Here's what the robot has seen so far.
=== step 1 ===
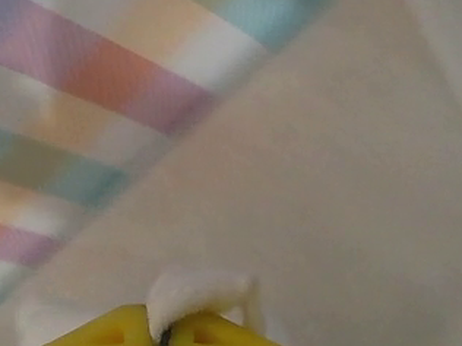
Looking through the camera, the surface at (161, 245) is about sixty-eight centimetres away.
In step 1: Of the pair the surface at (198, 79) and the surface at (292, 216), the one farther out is the surface at (198, 79).
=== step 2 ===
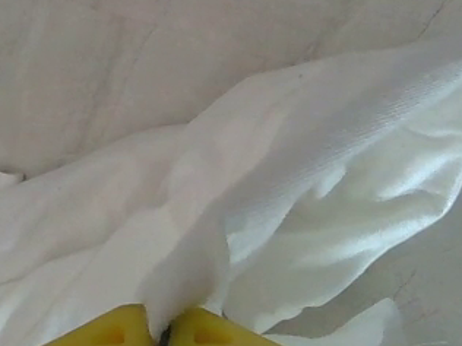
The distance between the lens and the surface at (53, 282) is thirty-four centimetres.
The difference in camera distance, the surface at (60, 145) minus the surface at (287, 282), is thirteen centimetres.
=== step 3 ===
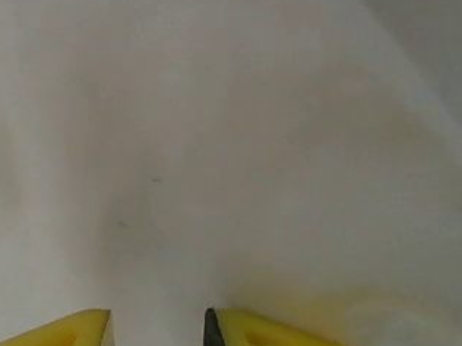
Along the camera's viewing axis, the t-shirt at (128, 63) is nine centimetres out.
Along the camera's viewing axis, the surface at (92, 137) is ten centimetres out.
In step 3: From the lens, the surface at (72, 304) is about twelve centimetres away.
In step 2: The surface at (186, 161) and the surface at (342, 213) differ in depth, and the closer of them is the surface at (342, 213).
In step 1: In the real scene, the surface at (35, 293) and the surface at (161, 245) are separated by twenty-eight centimetres, point to point.
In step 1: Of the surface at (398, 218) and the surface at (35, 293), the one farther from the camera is the surface at (35, 293).
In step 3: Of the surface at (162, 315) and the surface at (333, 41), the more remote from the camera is the surface at (162, 315).
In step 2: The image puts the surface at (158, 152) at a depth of thirty centimetres.
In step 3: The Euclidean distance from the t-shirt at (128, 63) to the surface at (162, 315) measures five centimetres.
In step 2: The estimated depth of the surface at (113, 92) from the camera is thirty-three centimetres.
